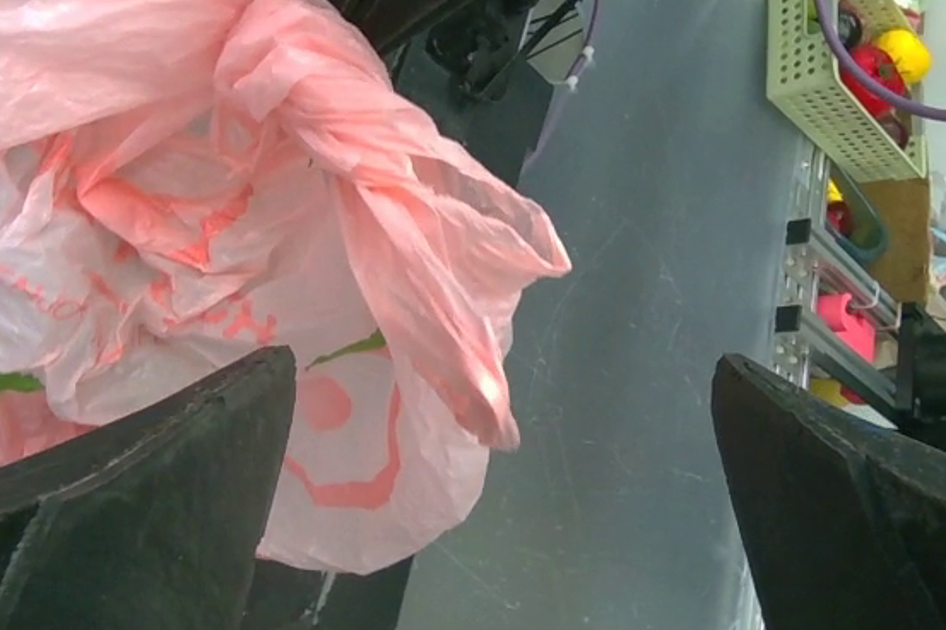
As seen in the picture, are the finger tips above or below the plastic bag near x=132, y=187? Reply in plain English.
The finger tips appear below the plastic bag near x=132, y=187 in the picture.

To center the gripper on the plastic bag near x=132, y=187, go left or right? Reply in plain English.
Left, I think.

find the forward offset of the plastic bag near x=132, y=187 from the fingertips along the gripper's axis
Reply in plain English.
7cm or so.

